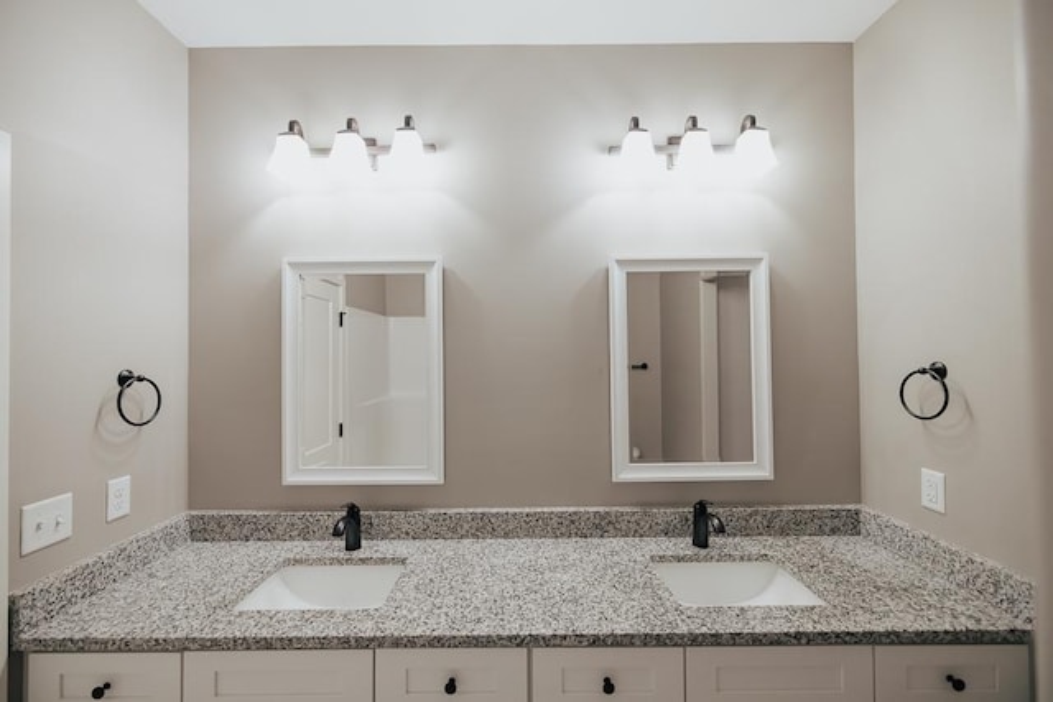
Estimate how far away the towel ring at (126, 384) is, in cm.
157.0
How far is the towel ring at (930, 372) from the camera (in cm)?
152.8
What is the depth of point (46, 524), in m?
1.34
